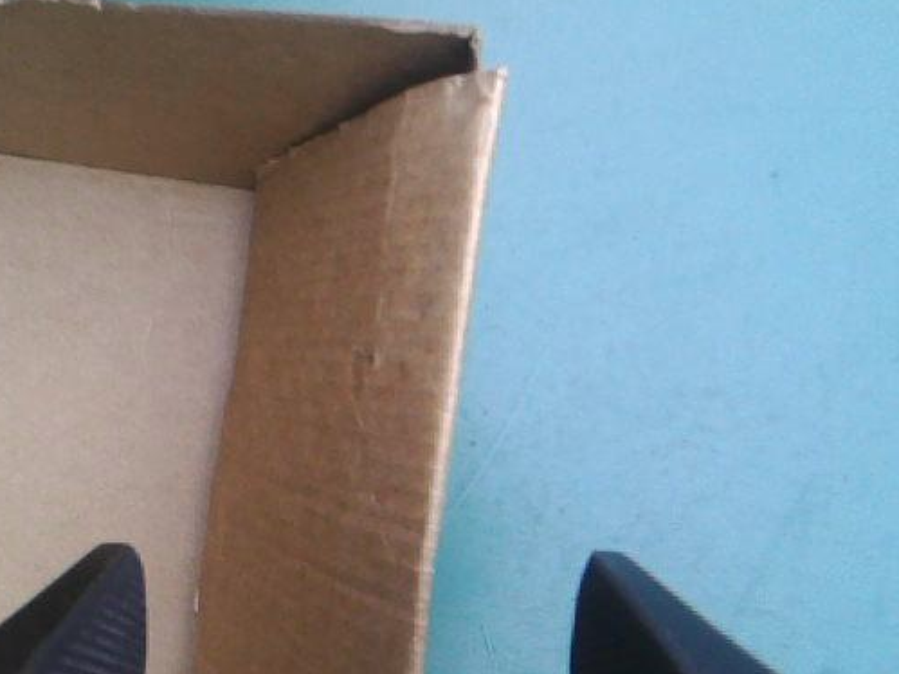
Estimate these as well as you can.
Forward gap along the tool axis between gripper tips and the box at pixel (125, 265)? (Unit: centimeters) 14.7
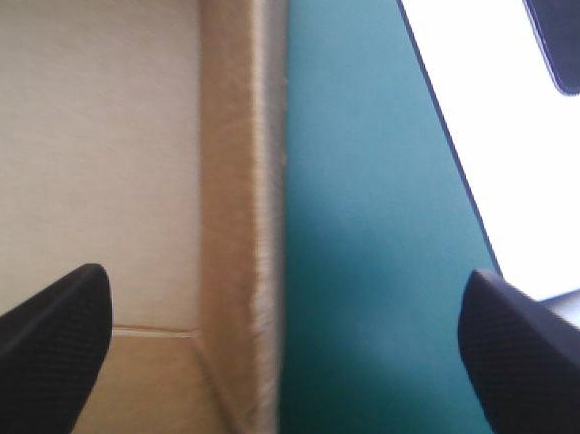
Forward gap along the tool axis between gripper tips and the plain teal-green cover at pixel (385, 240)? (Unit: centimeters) 10.3
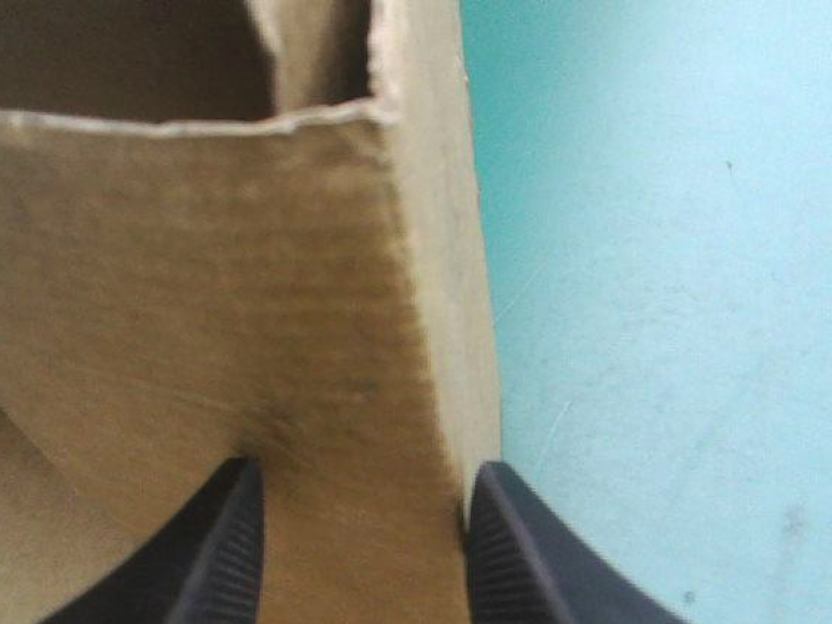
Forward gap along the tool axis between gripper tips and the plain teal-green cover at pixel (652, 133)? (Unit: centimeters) 21.9
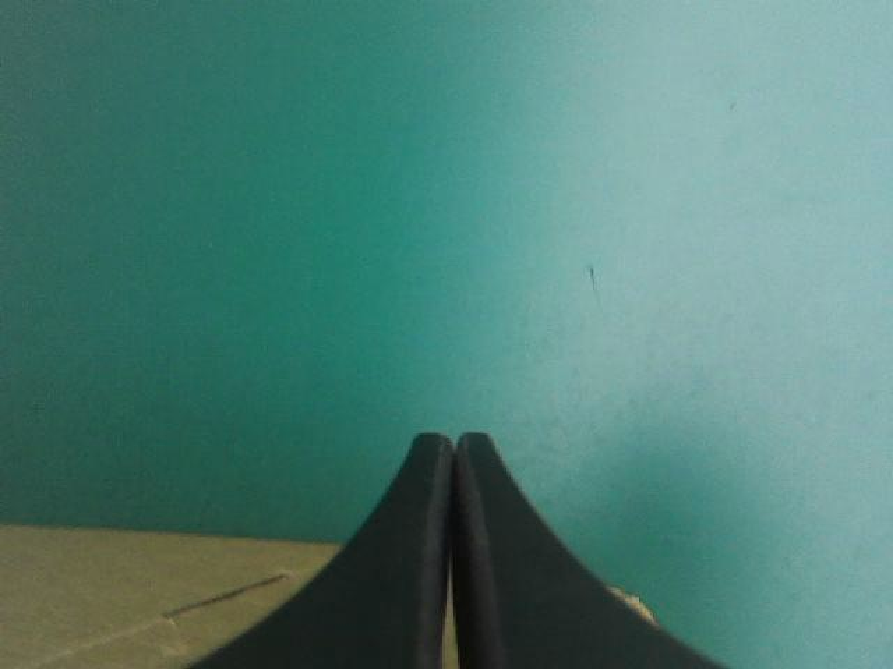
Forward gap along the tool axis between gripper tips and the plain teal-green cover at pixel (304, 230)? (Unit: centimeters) 22.0
